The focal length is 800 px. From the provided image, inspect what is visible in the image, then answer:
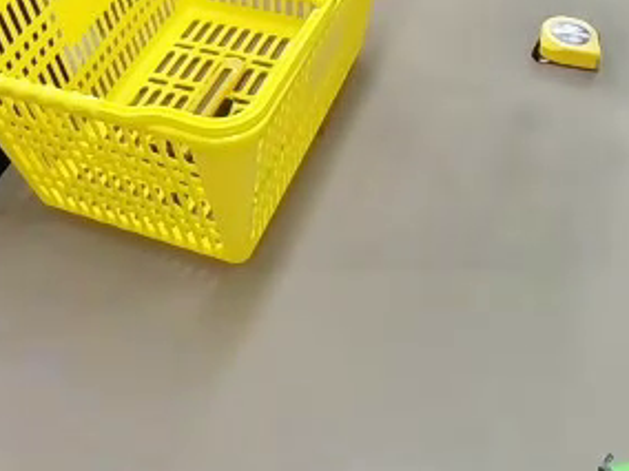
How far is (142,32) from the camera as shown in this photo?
2.389 ft

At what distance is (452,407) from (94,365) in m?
0.256

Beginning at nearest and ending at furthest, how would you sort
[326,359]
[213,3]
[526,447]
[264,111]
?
1. [264,111]
2. [526,447]
3. [326,359]
4. [213,3]

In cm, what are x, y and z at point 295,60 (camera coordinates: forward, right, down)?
(47.3, -1.2, -10.5)

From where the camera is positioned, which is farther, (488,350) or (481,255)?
(481,255)

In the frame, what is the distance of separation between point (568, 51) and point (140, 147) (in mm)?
443

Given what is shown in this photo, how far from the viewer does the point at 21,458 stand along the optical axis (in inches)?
20.28

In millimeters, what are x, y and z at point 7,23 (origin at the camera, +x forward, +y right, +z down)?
(560, -232, -160)

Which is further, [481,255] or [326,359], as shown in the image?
[481,255]

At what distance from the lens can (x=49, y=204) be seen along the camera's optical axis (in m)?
0.646

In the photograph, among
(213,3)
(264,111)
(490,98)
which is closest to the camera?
(264,111)

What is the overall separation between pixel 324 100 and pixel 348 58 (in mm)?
74

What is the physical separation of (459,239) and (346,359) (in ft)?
0.452

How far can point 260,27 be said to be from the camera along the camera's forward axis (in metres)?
0.769

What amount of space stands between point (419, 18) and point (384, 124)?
0.159m

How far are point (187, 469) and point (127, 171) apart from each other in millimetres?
203

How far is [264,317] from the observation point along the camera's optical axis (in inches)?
22.92

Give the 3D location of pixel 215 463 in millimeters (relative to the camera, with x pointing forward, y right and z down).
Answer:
(515, -66, 151)

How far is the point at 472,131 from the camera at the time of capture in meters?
0.691

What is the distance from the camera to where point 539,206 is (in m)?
0.639

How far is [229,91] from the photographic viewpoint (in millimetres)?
715

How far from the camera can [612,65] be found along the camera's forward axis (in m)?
0.746

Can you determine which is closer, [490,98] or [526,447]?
[526,447]
